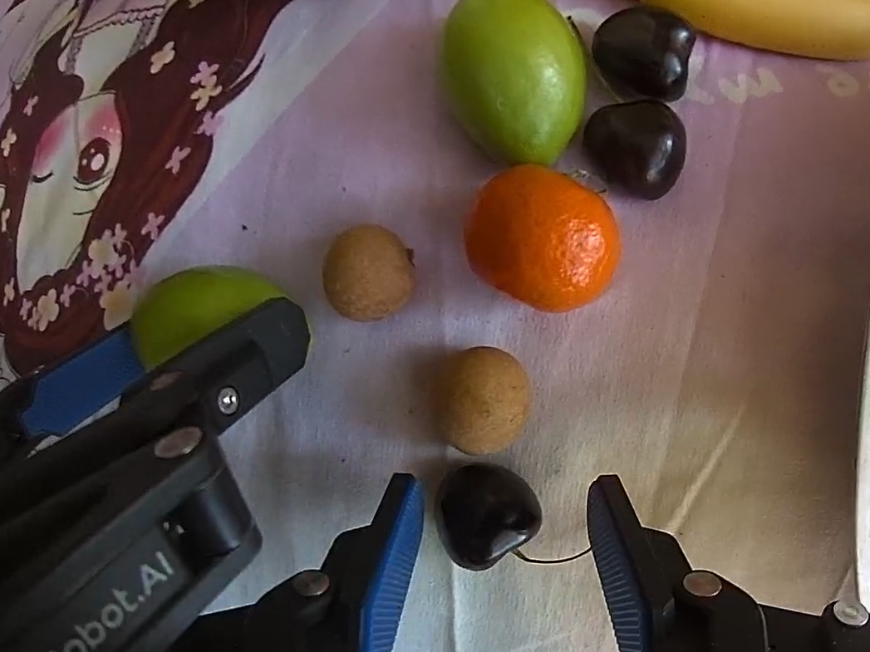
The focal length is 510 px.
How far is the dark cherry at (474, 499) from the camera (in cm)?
12.9
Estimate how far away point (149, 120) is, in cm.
14.3
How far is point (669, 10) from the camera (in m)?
0.117
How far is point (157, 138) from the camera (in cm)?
14.4
